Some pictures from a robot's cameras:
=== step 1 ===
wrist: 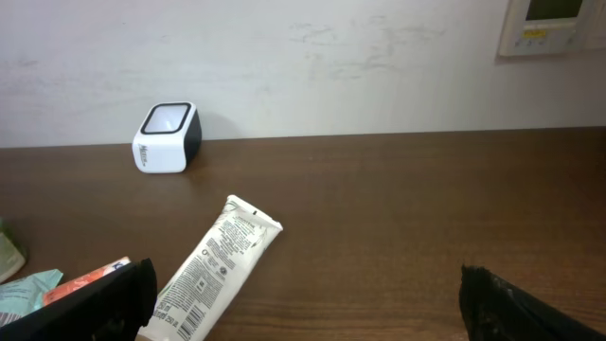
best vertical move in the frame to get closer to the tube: down
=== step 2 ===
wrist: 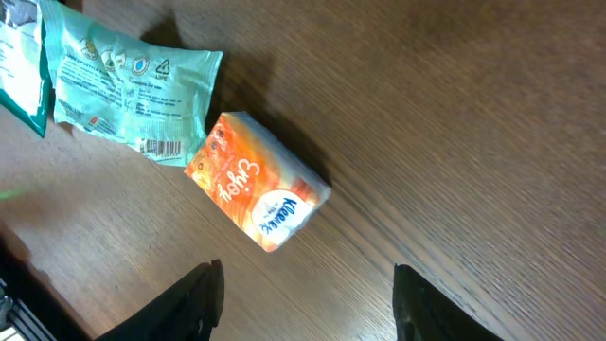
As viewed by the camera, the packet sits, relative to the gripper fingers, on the left.
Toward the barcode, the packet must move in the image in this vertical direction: down.
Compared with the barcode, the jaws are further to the right in the image.
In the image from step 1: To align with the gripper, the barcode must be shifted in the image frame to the right.
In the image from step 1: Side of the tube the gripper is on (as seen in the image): right
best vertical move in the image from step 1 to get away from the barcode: up
